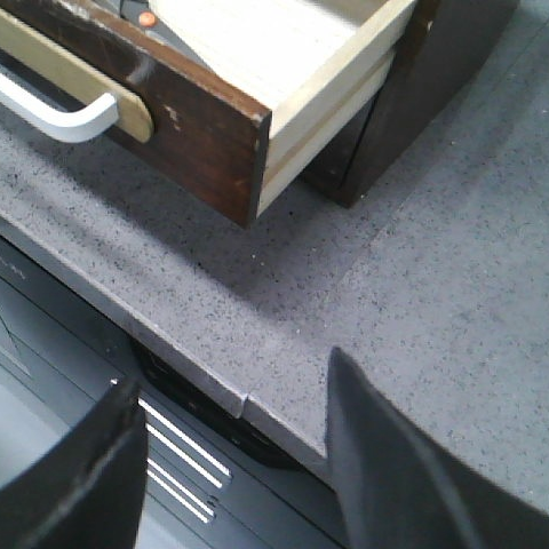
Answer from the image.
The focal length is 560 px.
Ignoring sideways offset, the drawer at pixel (x=233, y=114) is ahead of the fingertips along the gripper's pointing direction by 6 inches.
To aim the arm at the drawer at pixel (x=233, y=114), jog it 0 inches left and 2 inches up.
